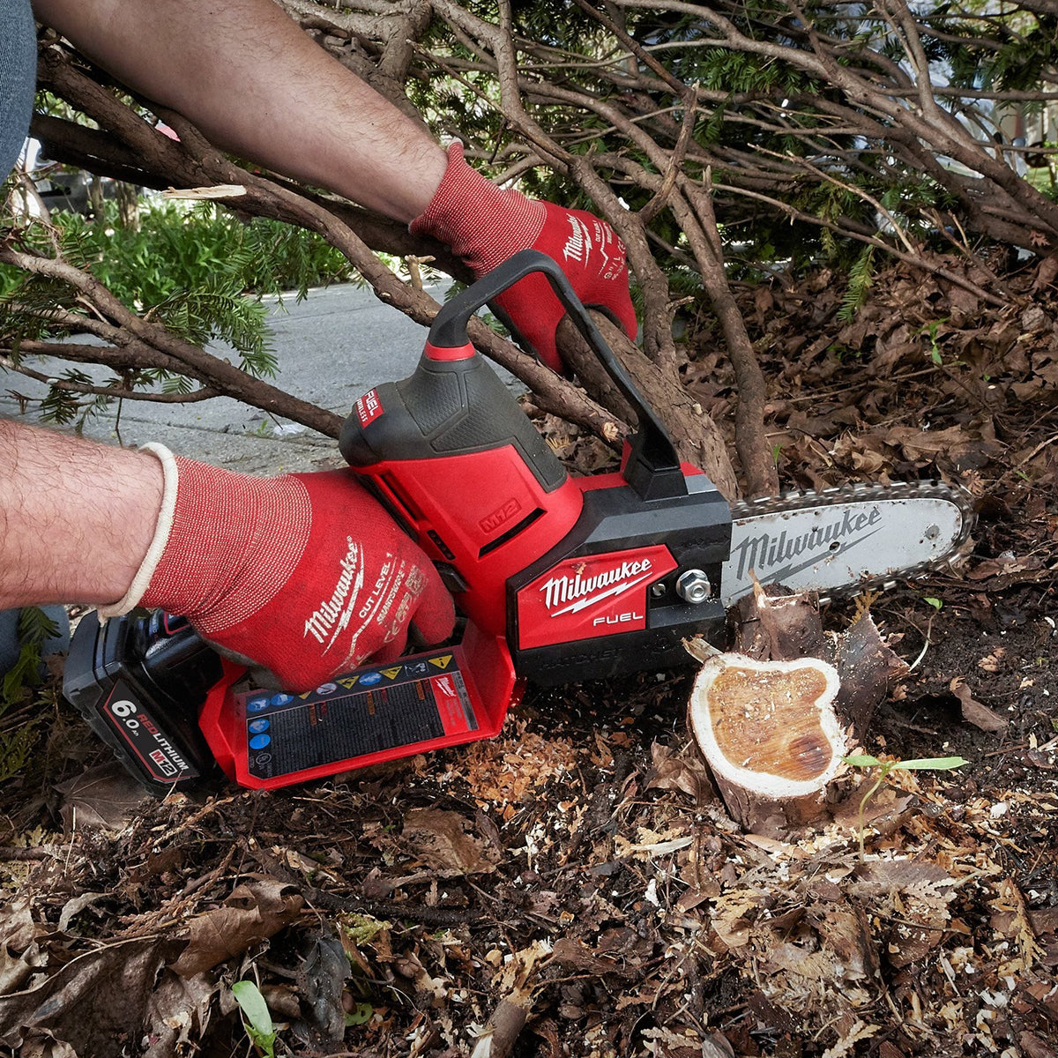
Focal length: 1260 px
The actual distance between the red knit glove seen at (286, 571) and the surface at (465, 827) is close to 12.8 centimetres.
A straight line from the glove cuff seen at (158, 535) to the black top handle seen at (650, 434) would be 20.1 centimetres long.
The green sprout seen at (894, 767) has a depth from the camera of 45.6 centimetres.
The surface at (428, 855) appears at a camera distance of 50.4 centimetres.
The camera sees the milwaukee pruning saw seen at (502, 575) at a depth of 53.5 centimetres.
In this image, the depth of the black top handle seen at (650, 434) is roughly 52.3 centimetres.
